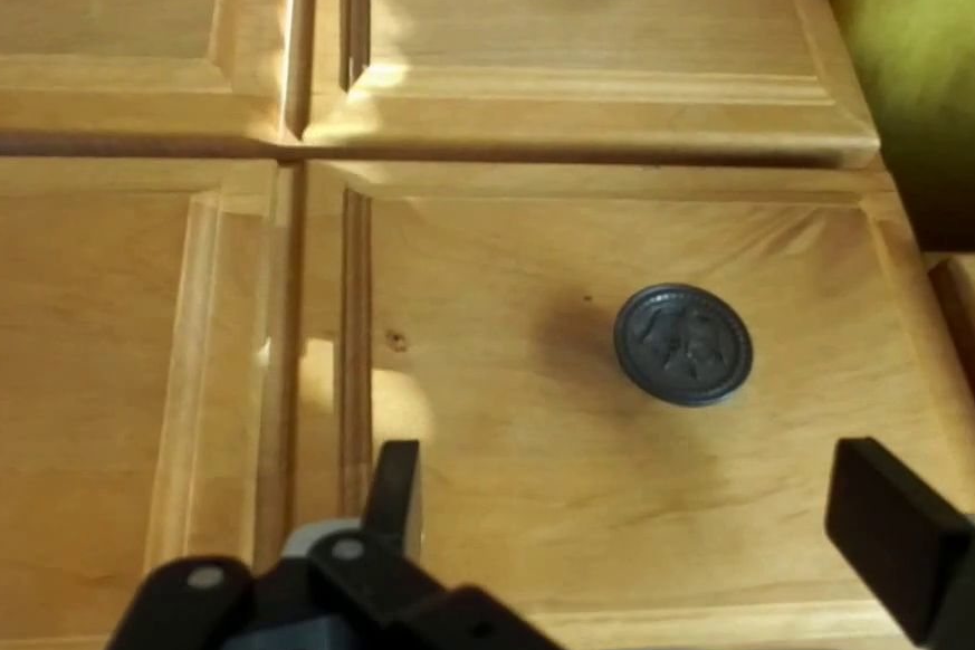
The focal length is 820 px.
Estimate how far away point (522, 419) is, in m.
0.19
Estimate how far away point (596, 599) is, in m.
0.17
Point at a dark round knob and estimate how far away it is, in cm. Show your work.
Position in the image: (684, 344)
Opposite edges: (614, 345), (752, 345)
Apparent size = 752 - 614 = 138 px
Real size ~ 3.1 cm
Distance = focal length * real size / apparent size = 820 * 3.1 / 138 = 18.4 cm
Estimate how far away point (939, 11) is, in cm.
27.4
